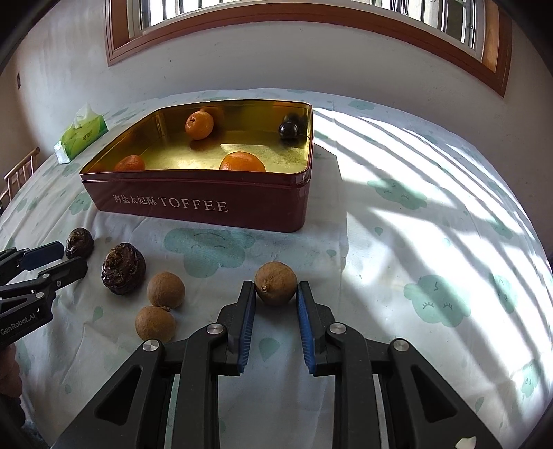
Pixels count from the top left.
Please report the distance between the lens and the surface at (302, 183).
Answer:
5.1 inches
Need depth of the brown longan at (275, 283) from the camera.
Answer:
4.4 inches
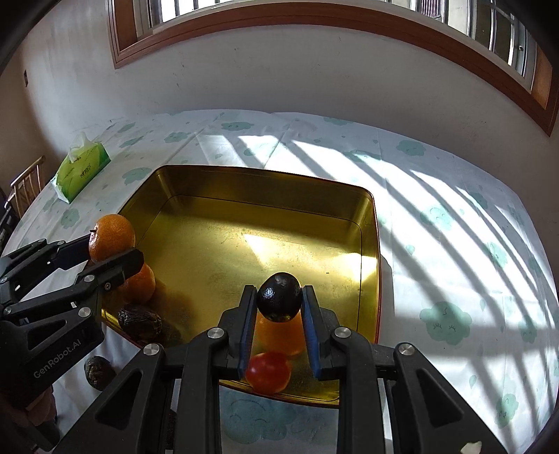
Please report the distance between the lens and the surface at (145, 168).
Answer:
12.1 inches
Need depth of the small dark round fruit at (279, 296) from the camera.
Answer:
4.2 inches
